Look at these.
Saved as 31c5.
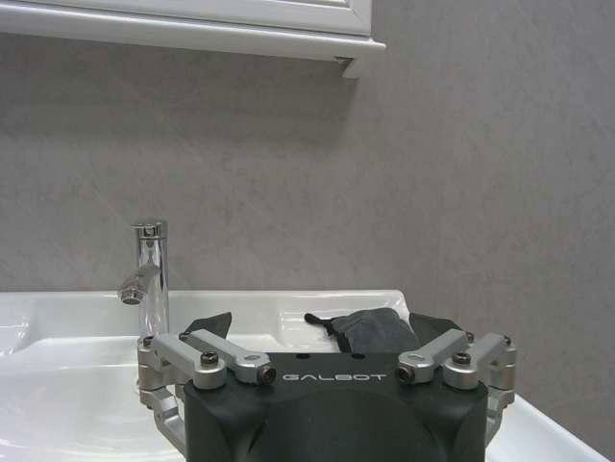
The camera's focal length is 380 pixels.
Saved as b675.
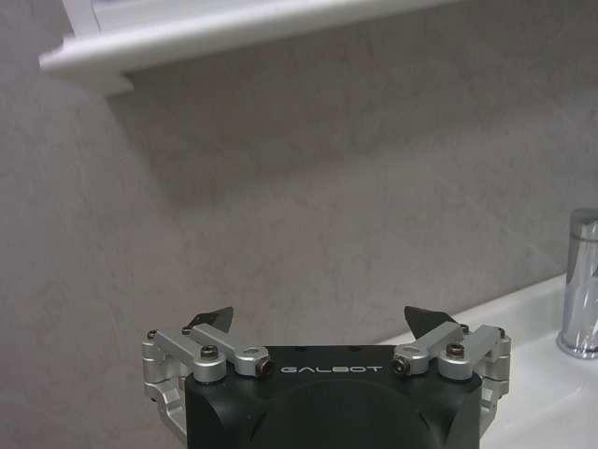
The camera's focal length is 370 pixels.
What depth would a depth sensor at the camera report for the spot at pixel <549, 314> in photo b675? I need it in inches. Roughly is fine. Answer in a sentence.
The spot at pixel <549, 314> in photo b675 appears at a camera distance of 20 inches.
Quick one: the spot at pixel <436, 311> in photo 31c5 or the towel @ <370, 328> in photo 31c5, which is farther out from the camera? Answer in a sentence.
Comparing the spot at pixel <436, 311> in photo 31c5 and the towel @ <370, 328> in photo 31c5, the more distant object is the spot at pixel <436, 311> in photo 31c5.
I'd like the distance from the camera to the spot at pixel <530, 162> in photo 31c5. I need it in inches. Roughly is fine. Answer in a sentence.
The scene depth at the spot at pixel <530, 162> in photo 31c5 is 25 inches.
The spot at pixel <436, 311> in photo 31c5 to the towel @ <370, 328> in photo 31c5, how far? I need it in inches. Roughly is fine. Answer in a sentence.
distance from the spot at pixel <436, 311> in photo 31c5 to the towel @ <370, 328> in photo 31c5 is roughly 8 inches
